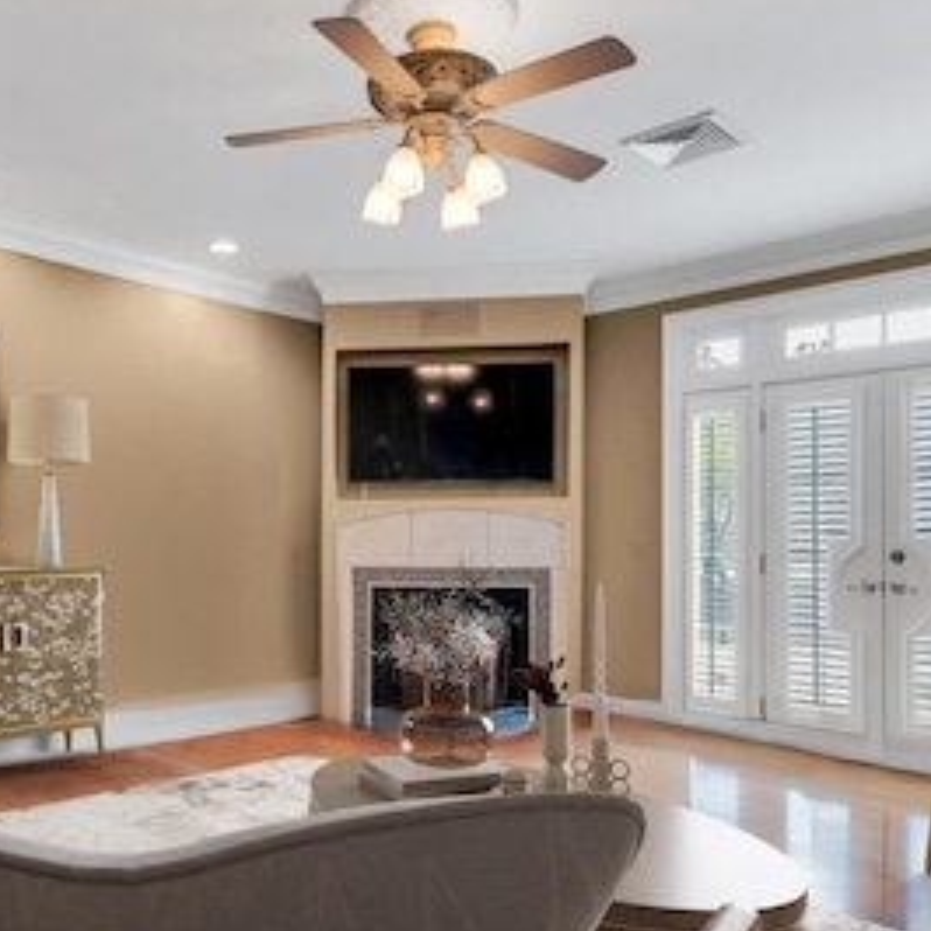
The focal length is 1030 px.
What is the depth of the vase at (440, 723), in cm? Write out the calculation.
Endpoints: (400, 736), (493, 736)
Physical span ≈ 24.8 cm
Span in the image = 493 − 400 = 93 px
Distance from the camera = focal length × physical span / span in the image = 1030 × 24.8 / 93 = 274.7 cm
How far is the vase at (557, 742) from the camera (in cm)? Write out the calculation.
Endpoints: (555, 703), (555, 791)
Physical span ≈ 22.6 cm
Span in the image = 791 − 703 = 88 px
Distance from the camera = focal length × physical span / span in the image = 1030 × 22.6 / 88 = 264.5 cm
